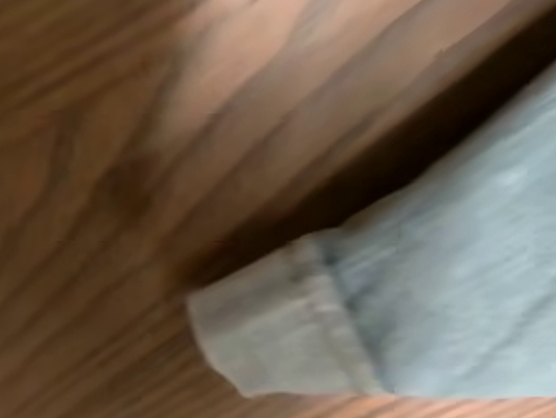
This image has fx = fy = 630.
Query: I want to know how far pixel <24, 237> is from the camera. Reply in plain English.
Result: About 17.3 cm from the camera.
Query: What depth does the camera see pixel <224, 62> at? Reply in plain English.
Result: 16.2 cm or so.
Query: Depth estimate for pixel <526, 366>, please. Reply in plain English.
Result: I'd say 19.3 cm.
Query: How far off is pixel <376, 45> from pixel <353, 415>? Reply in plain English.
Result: Roughly 12.2 cm.
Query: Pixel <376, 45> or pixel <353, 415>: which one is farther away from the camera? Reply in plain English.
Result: Pixel <353, 415>, I'd say.
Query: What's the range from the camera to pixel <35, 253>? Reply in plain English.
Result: Estimated at 17.5 cm.
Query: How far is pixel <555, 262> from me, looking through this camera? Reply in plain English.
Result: About 18.5 cm from the camera.
